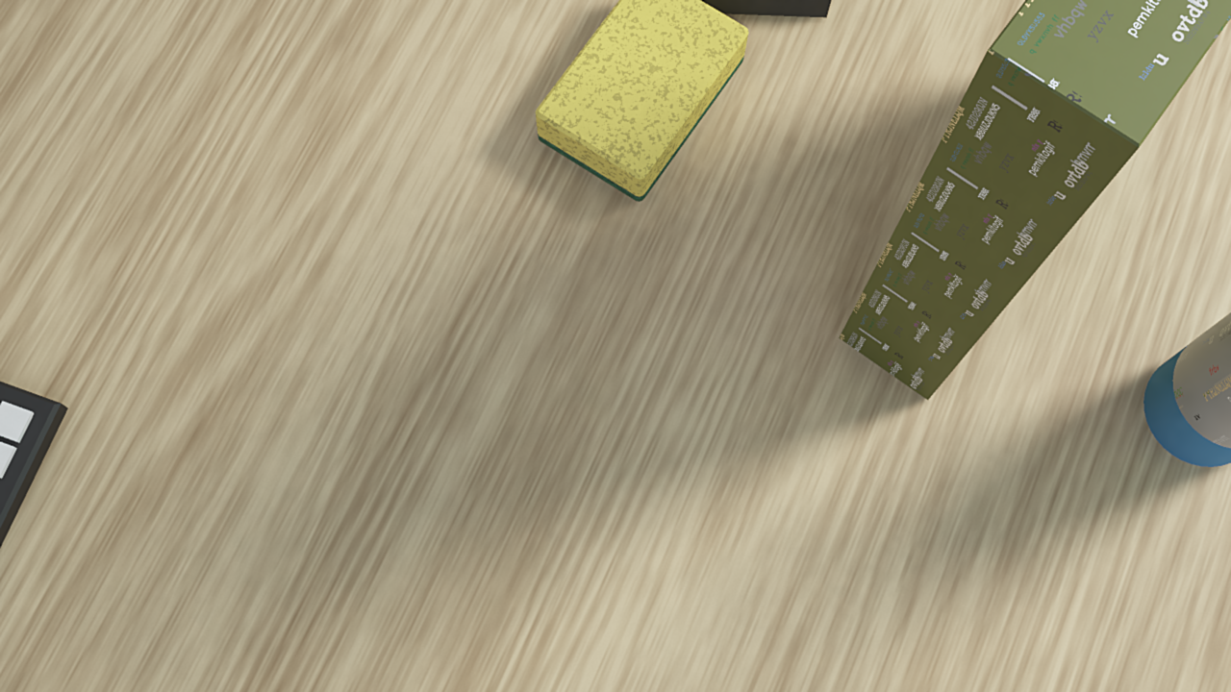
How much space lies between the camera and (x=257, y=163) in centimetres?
76.5

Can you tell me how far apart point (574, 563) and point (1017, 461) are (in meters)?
0.229

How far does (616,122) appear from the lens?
737 millimetres

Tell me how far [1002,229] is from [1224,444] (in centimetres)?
22.4

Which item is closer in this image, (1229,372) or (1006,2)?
(1229,372)

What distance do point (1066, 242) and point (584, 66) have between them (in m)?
0.270

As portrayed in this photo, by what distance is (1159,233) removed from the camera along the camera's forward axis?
0.755 metres

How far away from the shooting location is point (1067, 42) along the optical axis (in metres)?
0.447

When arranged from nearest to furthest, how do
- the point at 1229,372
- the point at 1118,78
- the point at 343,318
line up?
the point at 1118,78
the point at 1229,372
the point at 343,318

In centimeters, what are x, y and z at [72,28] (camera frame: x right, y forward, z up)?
(-30.0, 78.8, 17.5)

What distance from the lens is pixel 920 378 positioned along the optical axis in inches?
27.91

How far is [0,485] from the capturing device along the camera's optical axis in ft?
2.295

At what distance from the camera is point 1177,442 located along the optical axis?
706mm

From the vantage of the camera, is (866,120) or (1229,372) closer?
(1229,372)

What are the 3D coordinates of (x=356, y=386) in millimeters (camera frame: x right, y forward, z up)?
(-132, 729, -21)

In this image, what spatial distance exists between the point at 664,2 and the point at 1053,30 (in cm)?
33.9

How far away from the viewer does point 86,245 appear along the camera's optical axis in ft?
2.464

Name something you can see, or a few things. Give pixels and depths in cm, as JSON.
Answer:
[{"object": "box", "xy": [1022, 169], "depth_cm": 49.0}]
